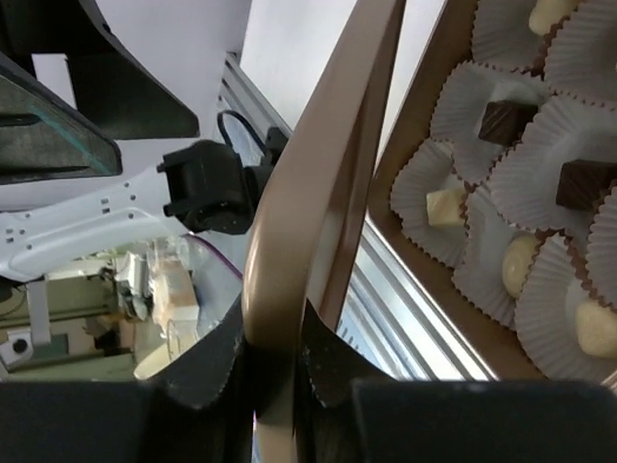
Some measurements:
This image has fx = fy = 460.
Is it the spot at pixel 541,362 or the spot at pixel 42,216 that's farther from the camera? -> The spot at pixel 42,216.
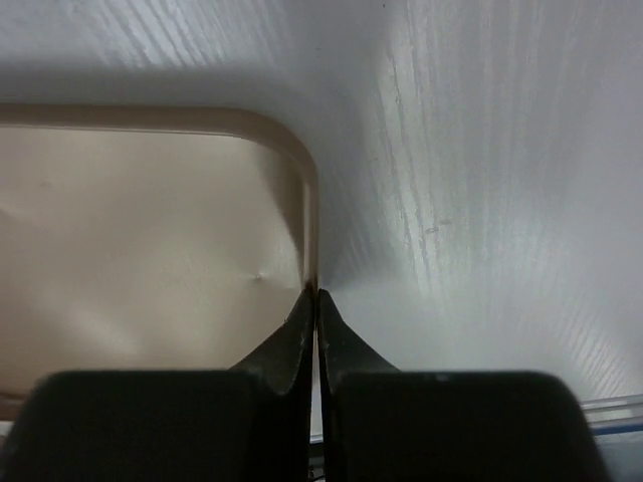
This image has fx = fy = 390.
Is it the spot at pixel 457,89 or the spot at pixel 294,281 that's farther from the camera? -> The spot at pixel 294,281.
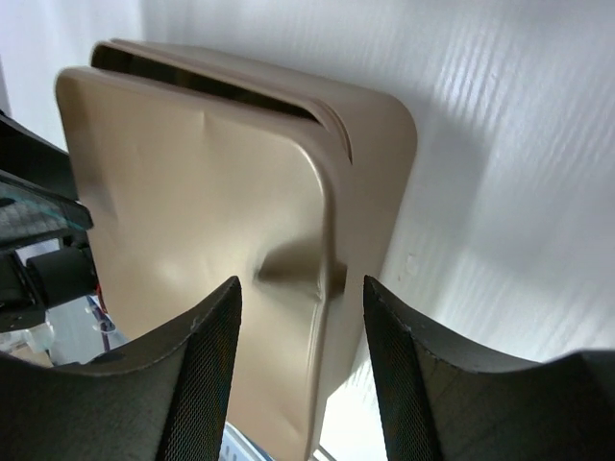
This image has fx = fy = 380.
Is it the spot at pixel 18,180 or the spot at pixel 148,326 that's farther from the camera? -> The spot at pixel 148,326.
